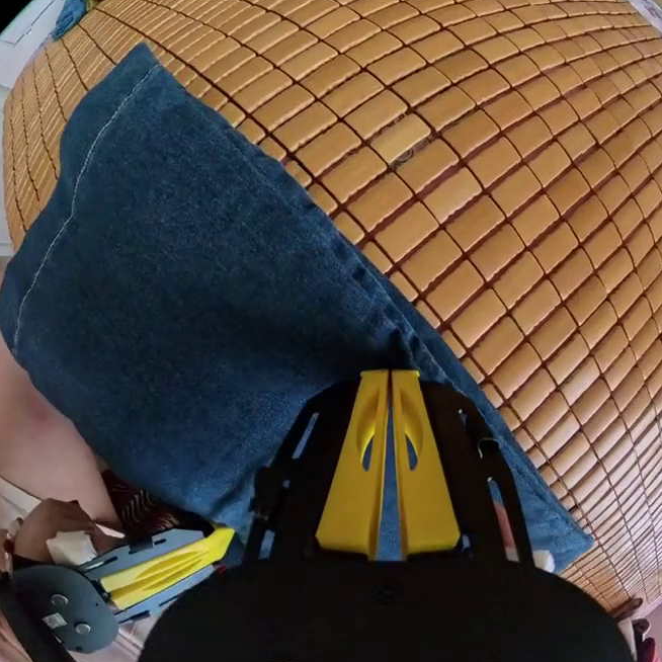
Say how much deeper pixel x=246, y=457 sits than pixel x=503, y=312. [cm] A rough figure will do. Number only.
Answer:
2
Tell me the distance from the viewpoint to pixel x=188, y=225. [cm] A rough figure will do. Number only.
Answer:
14
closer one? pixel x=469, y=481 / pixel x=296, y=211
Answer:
pixel x=469, y=481
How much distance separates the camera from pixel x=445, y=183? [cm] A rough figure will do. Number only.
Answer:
14
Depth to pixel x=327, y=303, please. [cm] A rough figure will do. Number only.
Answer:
14
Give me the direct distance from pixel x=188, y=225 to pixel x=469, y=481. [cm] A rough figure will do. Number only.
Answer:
17
